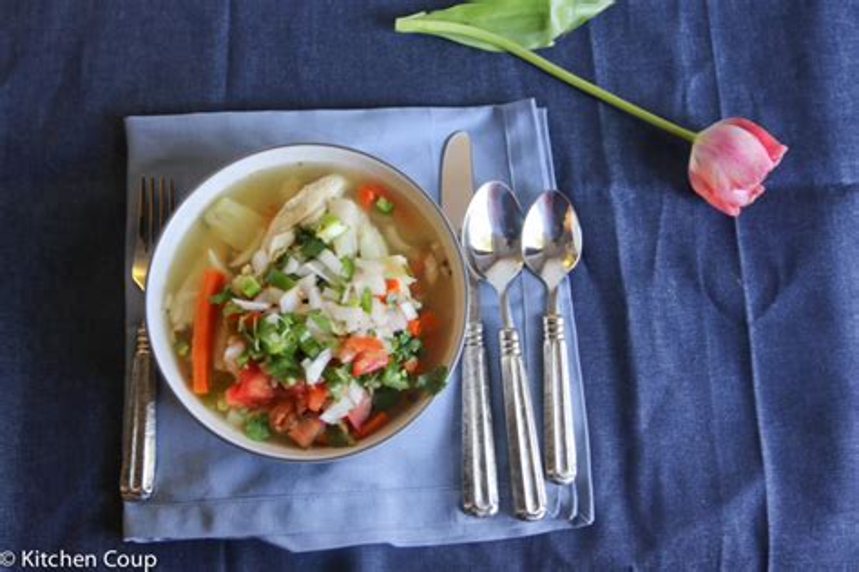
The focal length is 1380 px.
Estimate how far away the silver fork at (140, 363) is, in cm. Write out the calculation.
Edge pixels: (156, 177), (132, 501)
Actual size across the line of sight ≈ 18.7 cm
Size in the image = √((156 − 132)² + (501 − 177)²) = 325 px
Distance from the camera = focal length × actual size ÷ size in the image = 1380 × 18.7 ÷ 325 = 79.4 cm
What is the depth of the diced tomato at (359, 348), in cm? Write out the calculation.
Edge pixels: (337, 355), (385, 347)
Actual size across the line of sight ≈ 2.6 cm
Size in the image = √((385 − 337)² + (355 − 347)²) = 49 px
Distance from the camera = focal length × actual size ÷ size in the image = 1380 × 2.6 ÷ 49 = 73.2 cm
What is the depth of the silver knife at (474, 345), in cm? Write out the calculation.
Edge pixels: (454, 132), (481, 517)
Actual size across the line of sight ≈ 22.5 cm
Size in the image = √((481 − 454)² + (517 − 132)²) = 386 px
Distance from the camera = focal length × actual size ÷ size in the image = 1380 × 22.5 ÷ 386 = 80.4 cm
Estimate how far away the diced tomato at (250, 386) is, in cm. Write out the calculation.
Edge pixels: (225, 392), (275, 392)
Actual size across the line of sight ≈ 2.8 cm
Size in the image = 275 − 225 = 50 px
Distance from the camera = focal length × actual size ÷ size in the image = 1380 × 2.8 ÷ 50 = 77.3 cm
